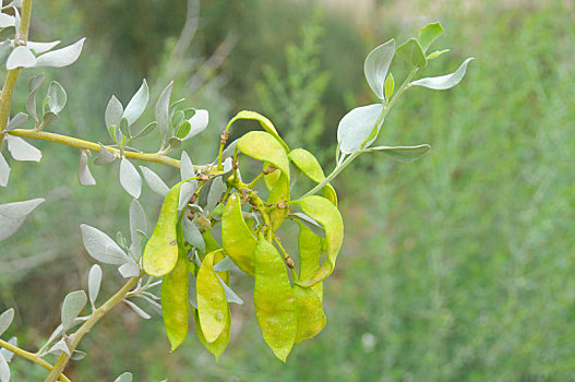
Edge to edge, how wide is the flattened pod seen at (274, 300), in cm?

1.5 cm

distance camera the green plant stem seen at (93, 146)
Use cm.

37.0 cm

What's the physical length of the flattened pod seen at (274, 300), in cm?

4.8 cm

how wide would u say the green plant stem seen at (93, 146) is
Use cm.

0.3 cm

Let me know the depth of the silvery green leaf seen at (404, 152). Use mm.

372 mm

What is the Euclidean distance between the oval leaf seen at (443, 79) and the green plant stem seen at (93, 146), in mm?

144 mm

